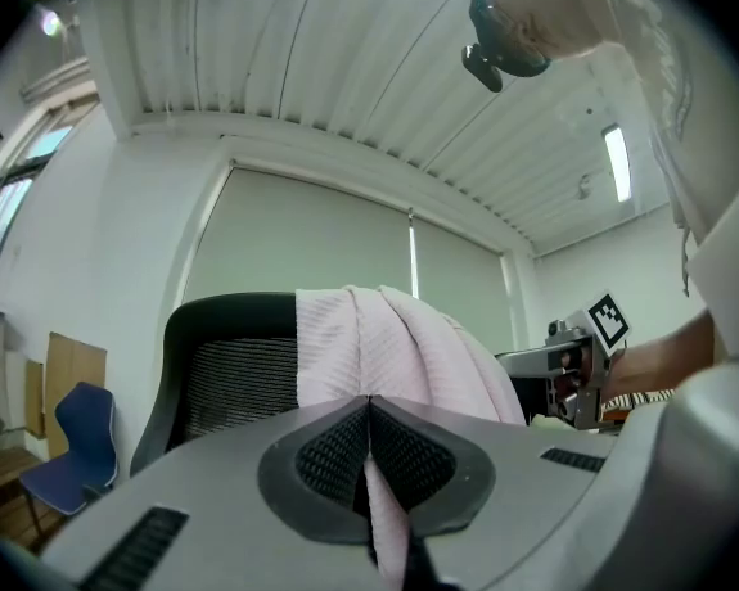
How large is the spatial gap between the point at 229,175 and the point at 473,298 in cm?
273.8

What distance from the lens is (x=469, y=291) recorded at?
6.900ft

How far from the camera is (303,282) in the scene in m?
1.352

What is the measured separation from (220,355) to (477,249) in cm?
284.9

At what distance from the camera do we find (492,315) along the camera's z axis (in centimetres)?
220.4

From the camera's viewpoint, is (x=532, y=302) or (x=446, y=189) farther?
(x=532, y=302)

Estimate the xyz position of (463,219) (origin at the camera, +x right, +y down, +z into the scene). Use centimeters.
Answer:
(111.7, -91.9, 210.3)

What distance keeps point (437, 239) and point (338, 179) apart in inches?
48.34

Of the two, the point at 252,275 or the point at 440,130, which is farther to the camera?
the point at 440,130

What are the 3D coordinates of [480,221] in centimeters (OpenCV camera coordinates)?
(141.8, -95.8, 221.7)

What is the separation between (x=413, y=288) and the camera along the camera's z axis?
1758 mm

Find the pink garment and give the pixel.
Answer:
(381, 350)

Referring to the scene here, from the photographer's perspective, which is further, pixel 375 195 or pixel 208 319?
pixel 375 195

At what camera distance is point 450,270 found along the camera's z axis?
6.688ft

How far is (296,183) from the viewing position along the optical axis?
4.977 feet

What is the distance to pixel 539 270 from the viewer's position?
2.839 metres

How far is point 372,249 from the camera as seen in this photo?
5.480 ft

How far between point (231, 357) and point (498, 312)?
2.808 metres
